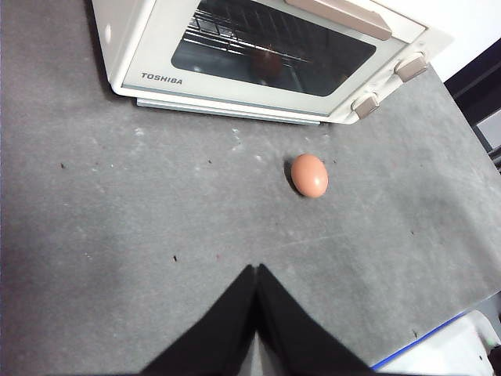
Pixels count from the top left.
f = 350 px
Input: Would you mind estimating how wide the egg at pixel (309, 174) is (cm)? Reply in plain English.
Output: Measured across, the egg at pixel (309, 174) comes to 4.5 cm.
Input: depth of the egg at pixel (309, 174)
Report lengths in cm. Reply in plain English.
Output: The depth of the egg at pixel (309, 174) is 43.8 cm.
